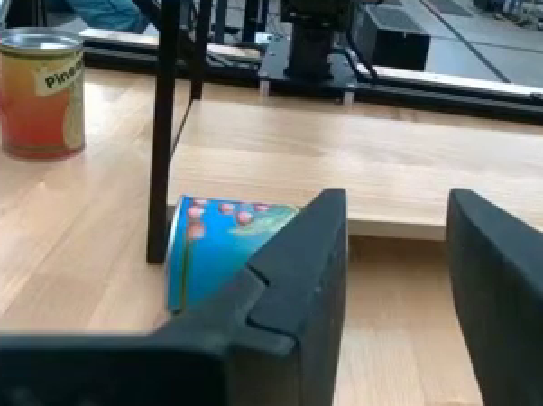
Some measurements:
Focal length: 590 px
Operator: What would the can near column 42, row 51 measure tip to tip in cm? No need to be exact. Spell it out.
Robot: eleven centimetres
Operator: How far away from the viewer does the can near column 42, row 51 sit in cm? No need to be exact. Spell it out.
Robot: forty-six centimetres
